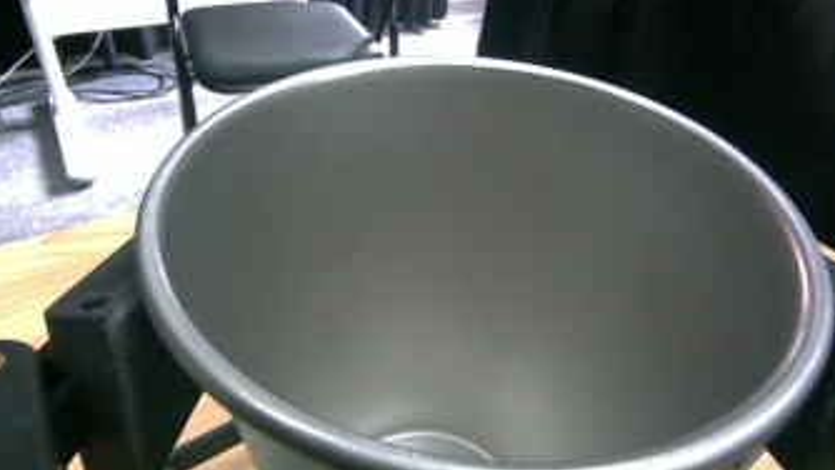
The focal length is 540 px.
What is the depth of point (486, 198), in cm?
12.6
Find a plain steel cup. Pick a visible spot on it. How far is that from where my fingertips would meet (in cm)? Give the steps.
Where the fingertips would meet: at (448, 248), depth ≈ 11.4 cm
Plain steel cup: at (486, 281), depth ≈ 13.4 cm
Forward = object depth − fingertip depth = 13.4 − 11.4 = 2.0 cm
Right of the fingertips ≈ 1.1 cm
Down from the fingertips ≈ 0.9 cm
Total distance = √(forward² + right² + down²) = √(2.0² + 1.1² + 0.9²) = 2.5 cm
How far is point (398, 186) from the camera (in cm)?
12.3
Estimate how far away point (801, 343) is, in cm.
6.1
